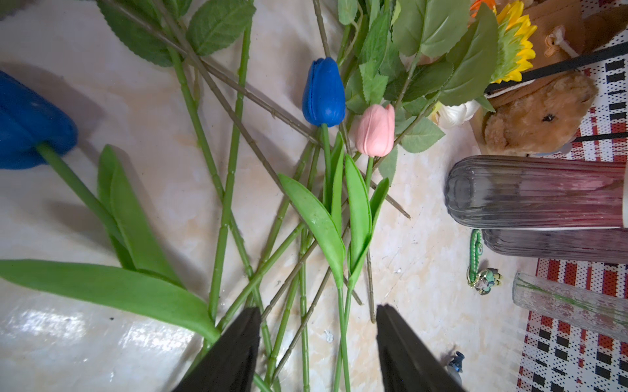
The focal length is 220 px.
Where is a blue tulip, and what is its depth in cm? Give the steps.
Pixel: (324, 92)
Opposite edges: (304, 92), (344, 92)
Size in pixels = 344 - 304 = 40 px
Physical size: about 3.0 cm
Distance from the camera = focal length * physical size / size in pixels = 220 * 3.0 / 40 = 16.5 cm
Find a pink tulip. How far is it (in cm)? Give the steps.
Pixel: (376, 131)
Opposite edges: (357, 130), (394, 130)
Size in pixels = 394 - 357 = 37 px
Physical size: about 3.3 cm
Distance from the camera = focal length * physical size / size in pixels = 220 * 3.3 / 37 = 19.6 cm
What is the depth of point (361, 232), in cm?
19.7
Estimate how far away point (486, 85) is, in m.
0.201
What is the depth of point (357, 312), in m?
0.245
